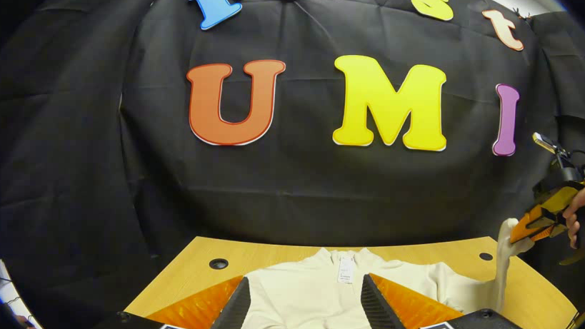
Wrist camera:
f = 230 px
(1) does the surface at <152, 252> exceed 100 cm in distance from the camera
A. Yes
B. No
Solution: B. No
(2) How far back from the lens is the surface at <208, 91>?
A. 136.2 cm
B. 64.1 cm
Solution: B. 64.1 cm
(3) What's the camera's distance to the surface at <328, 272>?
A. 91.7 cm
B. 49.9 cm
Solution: B. 49.9 cm
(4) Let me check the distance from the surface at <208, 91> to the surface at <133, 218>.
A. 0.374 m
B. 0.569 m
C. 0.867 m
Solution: B. 0.569 m
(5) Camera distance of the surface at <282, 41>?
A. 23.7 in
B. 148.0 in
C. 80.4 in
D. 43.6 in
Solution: A. 23.7 in
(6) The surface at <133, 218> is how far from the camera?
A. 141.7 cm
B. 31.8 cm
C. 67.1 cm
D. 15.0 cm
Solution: C. 67.1 cm
